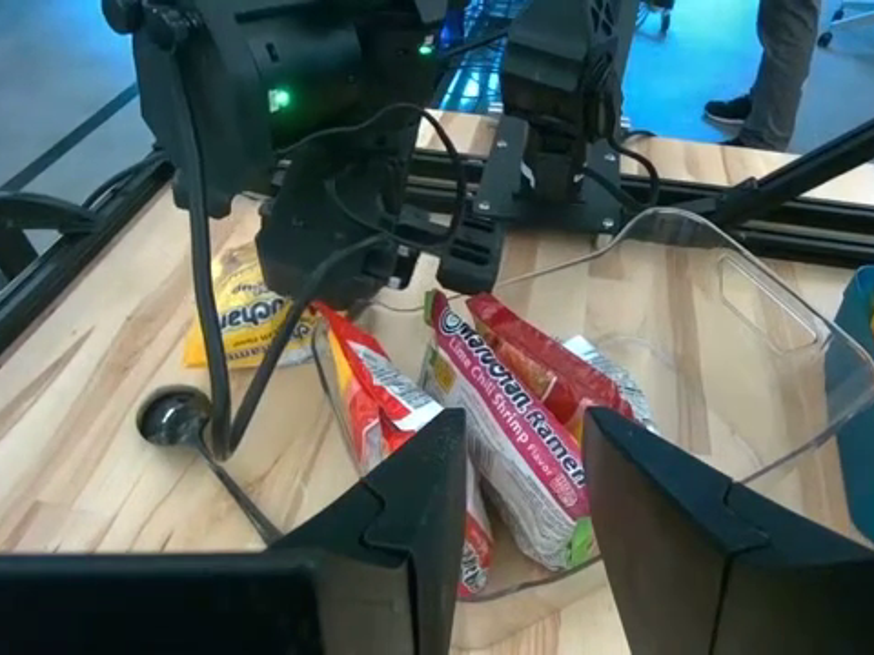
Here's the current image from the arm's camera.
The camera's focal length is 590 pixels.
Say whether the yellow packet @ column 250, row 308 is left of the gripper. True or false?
True.
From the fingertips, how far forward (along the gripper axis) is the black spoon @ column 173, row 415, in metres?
About 0.229 m.
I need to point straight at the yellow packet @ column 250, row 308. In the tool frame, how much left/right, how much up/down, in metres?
0.159 m left and 0.060 m down.
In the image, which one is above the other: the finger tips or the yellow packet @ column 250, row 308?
The yellow packet @ column 250, row 308.
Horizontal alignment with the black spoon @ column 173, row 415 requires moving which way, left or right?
Left.
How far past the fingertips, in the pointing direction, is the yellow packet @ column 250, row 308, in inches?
About 10.5 in.
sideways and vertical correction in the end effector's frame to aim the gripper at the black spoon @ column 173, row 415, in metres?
0.201 m left and 0.118 m down.
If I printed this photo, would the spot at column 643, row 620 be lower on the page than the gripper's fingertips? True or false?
True.
